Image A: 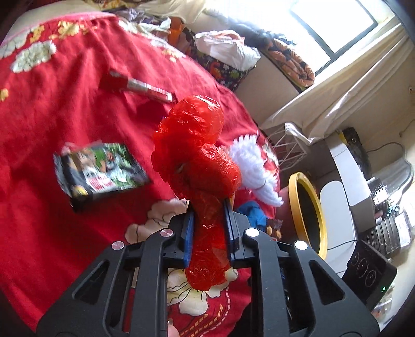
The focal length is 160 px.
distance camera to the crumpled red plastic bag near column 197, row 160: 10 centimeters
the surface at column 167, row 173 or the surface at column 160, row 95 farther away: The surface at column 160, row 95
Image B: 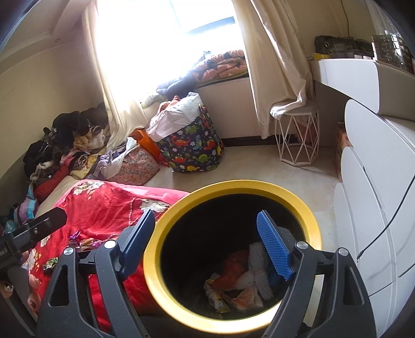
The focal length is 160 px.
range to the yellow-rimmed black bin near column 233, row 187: 31 centimeters
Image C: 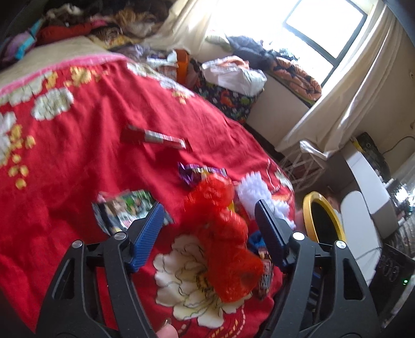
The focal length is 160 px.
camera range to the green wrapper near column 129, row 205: 14 centimeters
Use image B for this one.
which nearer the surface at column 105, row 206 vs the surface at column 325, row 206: The surface at column 105, row 206
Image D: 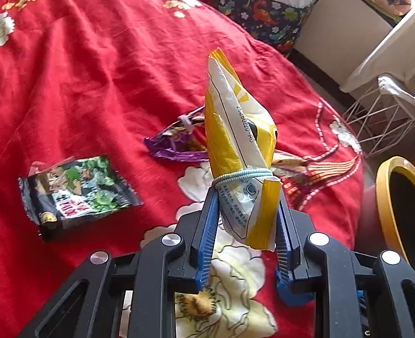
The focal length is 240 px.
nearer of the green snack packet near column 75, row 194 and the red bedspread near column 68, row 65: The green snack packet
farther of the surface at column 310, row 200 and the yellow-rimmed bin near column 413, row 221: The yellow-rimmed bin near column 413, row 221
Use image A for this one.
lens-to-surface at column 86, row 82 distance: 13 centimeters
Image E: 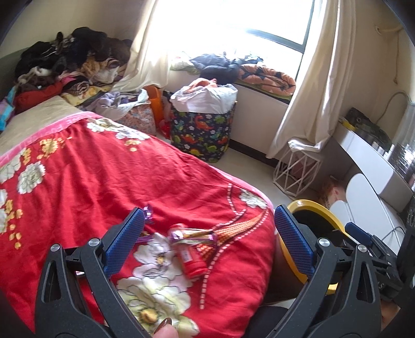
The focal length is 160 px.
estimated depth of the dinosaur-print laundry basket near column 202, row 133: 116 centimeters
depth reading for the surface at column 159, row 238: 23 centimeters
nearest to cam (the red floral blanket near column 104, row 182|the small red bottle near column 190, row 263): The small red bottle
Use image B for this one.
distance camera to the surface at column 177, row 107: 108 centimeters
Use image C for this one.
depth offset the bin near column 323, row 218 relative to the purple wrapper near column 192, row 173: 19 centimeters
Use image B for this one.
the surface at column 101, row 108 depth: 166 centimeters
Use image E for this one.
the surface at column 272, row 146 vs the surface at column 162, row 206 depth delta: 99 centimeters
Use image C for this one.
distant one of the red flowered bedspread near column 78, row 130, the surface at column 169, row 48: The surface at column 169, row 48
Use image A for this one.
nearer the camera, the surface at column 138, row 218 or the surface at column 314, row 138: The surface at column 138, row 218
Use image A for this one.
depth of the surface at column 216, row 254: 9 centimeters
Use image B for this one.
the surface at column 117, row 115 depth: 149 centimeters
